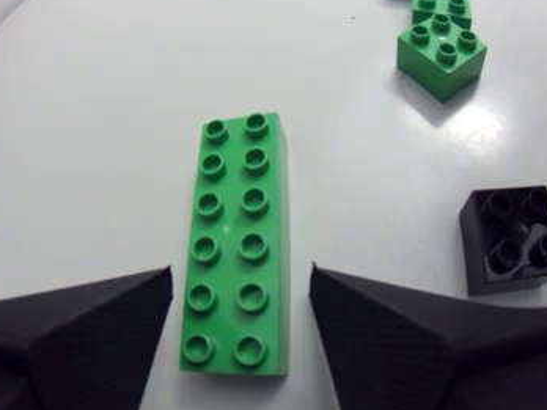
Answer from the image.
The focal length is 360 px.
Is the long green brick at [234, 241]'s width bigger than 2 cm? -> yes
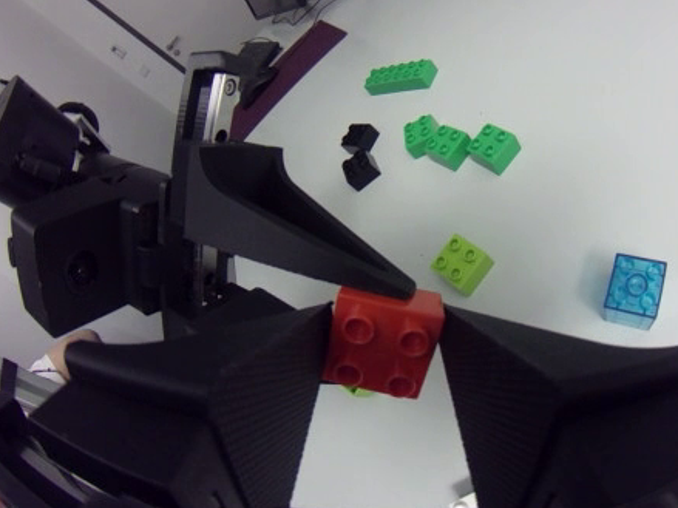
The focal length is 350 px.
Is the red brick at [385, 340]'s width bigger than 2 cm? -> yes
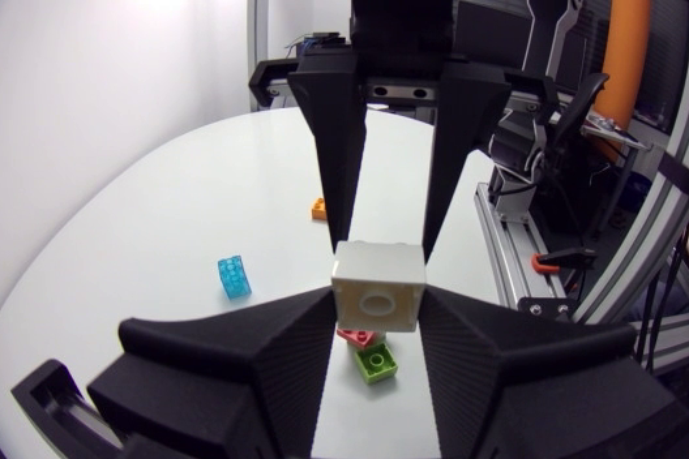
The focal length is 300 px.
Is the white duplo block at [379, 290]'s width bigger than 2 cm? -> yes
